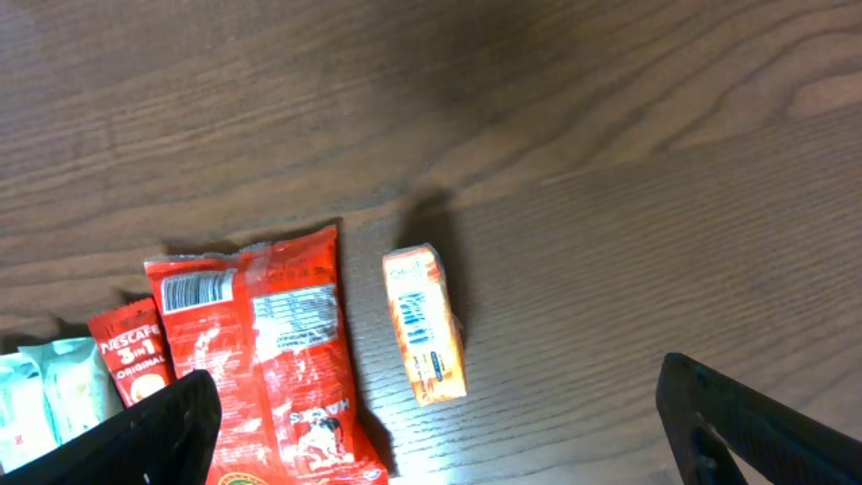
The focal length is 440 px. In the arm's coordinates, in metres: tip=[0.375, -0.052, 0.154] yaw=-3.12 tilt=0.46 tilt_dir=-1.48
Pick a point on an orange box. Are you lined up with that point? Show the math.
Orange box: pixel (420, 310)
Going straight down, the gripper lands at: (436, 321)
Gap right in the picture ≈ -0.008 m
Gap up in the picture ≈ 0.005 m
Picture right, in the arm's axes = (cos(yaw), sin(yaw)) = (cos(-3.12), sin(-3.12)) = (-1.000, -0.022)
Picture up, in the arm's axes = (-sin(yaw), cos(yaw)) = (0.022, -1.000)
Move = gap right × picture right + gap up × picture up = -0.008 × (-1.000, -0.022) + 0.005 × (0.022, -1.000) = (0.008, -0.005) m
Target = tip + move = (0.375, -0.052) + (0.008, -0.005) = (0.383, -0.057) m
Length of the move = √(0.008² + (-0.005)²) = 0.009 m
Lined up (within 0.02 m)? 0.009 < 0.02, so yes
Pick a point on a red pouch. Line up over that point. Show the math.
Red pouch: pixel (124, 329)
Going straight down, the gripper lands at: (436, 321)
Gap right in the picture ≈ -0.174 m
Gap up in the picture ≈ -0.010 m
Picture right, in the arm's axes = (cos(yaw), sin(yaw)) = (cos(-3.12), sin(-3.12)) = (-1.000, -0.022)
Picture up, in the arm's axes = (-sin(yaw), cos(yaw)) = (0.022, -1.000)
Move = gap right × picture right + gap up × picture up = -0.174 × (-1.000, -0.022) + (-0.010) × (0.022, -1.000) = (0.174, 0.014) m
Target = tip + move = (0.375, -0.052) + (0.174, 0.014) = (0.549, -0.038) m
Length of the move = √(0.174² + 0.014²) = 0.175 m
Lined up to begin with (within 0.02 m)? 0.175 ≥ 0.02, so no
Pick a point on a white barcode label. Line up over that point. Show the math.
White barcode label: pixel (193, 290)
Going straight down, the gripper lands at: (436, 321)
Gap right in the picture ≈ -0.133 m
Gap up in the picture ≈ 0.012 m
Picture right, in the arm's axes = (cos(yaw), sin(yaw)) = (cos(-3.12), sin(-3.12)) = (-1.000, -0.022)
Picture up, in the arm's axes = (-sin(yaw), cos(yaw)) = (0.022, -1.000)
Move = gap right × picture right + gap up × picture up = -0.133 × (-1.000, -0.022) + 0.012 × (0.022, -1.000) = (0.133, -0.009) m
Target = tip + move = (0.375, -0.052) + (0.133, -0.009) = (0.508, -0.061) m
Length of the move = √(0.133² + (-0.009)²) = 0.133 m
Lined up to begin with (within 0.02 m)? 0.133 ≥ 0.02, so no
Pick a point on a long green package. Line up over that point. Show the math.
Long green package: pixel (28, 442)
Going straight down, the gripper lands at: (436, 321)
Gap right in the picture ≈ -0.228 m
Gap up in the picture ≈ -0.073 m
Picture right, in the arm's axes = (cos(yaw), sin(yaw)) = (cos(-3.12), sin(-3.12)) = (-1.000, -0.022)
Picture up, in the arm's axes = (-sin(yaw), cos(yaw)) = (0.022, -1.000)
Move = gap right × picture right + gap up × picture up = -0.228 × (-1.000, -0.022) + (-0.073) × (0.022, -1.000) = (0.226, 0.078) m
Target = tip + move = (0.375, -0.052) + (0.226, 0.078) = (0.601, 0.026) m
Length of the move = √(0.226² + 0.078²) = 0.239 m
Lined up to begin with (within 0.02 m)? 0.239 ≥ 0.02, so no
